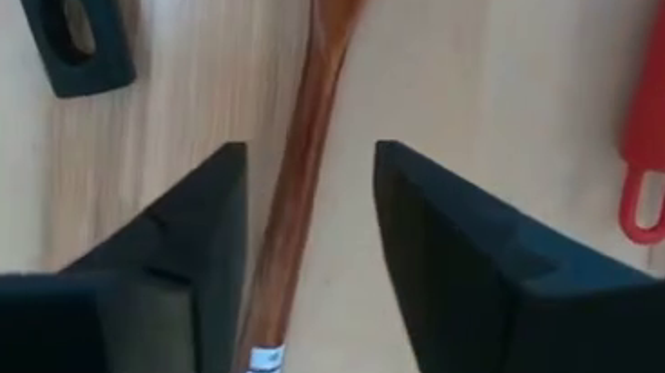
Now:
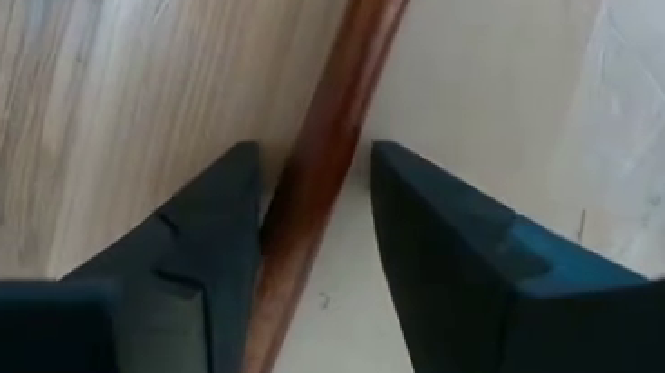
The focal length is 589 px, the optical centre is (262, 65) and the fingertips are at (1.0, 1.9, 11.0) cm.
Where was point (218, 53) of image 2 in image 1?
[227, 126]
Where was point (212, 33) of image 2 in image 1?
[220, 116]
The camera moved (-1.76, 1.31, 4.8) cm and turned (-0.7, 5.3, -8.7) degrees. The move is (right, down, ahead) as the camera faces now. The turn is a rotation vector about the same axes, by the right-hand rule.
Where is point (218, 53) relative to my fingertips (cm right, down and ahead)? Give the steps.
Match in image 1: (227, 126)
Lens distortion: small
With the camera's turn undone = (227, 126) rotated by (0.7, -5.3, 8.7) degrees = (164, 109)
Shift in y = 109 - 53 = 56 px
Pixels from centre = 109 - 65 = 44 px
Depth = (focal length × move down - pixels from centre × move ahead) / shift = (589 × 1.31 - 44 × 4.8) / 56 = (771.59 - 211.2) / 56 = 560.39 / 56 = 10.0 cm
Right of the camera = (x - centre x) × depth / focal length = (218 - 262) × 10.0 / 589 = -0.7 cm
Down from the camera = (y - centre y) × depth / focal length = (53 - 65) × 10.0 / 589 = -0.2 cm
From the fingertips = (right, down, depth) - fingertips = (-0.7, -0.2, 10.0) - (1.0, 1.9, 11.0) = (-1.7, -2.1, -1.0) cm
Between the fingers? no
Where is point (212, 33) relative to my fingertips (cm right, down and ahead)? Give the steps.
Match in image 1: (220, 116)
Lens distortion: small
With the camera's turn undone = (220, 116) rotated by (0.7, -5.3, 8.7) degrees = (158, 98)
Shift in y = 98 - 33 = 65 px
Pixels from centre = 98 - 65 = 33 px
Depth = (focal length × move down - pixels from centre × move ahead) / shift = (589 × 1.31 - 33 × 4.8) / 65 = (771.59 - 158.4) / 65 = 613.19 / 65 = 9.4 cm
Right of the camera = (x - centre x) × depth / focal length = (212 - 262) × 9.4 / 589 = -0.8 cm
Down from the camera = (y - centre y) × depth / focal length = (33 - 65) × 9.4 / 589 = -0.5 cm
From the fingertips = (right, down, depth) - fingertips = (-0.8, -0.5, 9.4) - (1.0, 1.9, 11.0) = (-1.8, -2.4, -1.6) cm
Between the fingers? no
